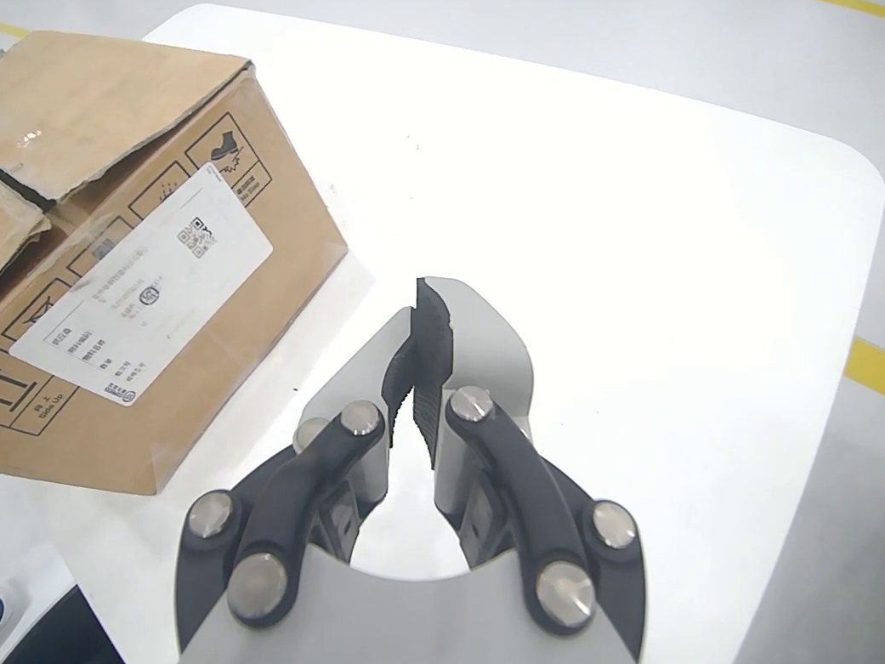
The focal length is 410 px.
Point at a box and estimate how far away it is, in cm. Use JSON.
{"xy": [113, 227], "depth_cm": 21.0}
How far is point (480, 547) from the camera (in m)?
0.083
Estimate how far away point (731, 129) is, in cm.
32.9
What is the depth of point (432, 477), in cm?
25.6
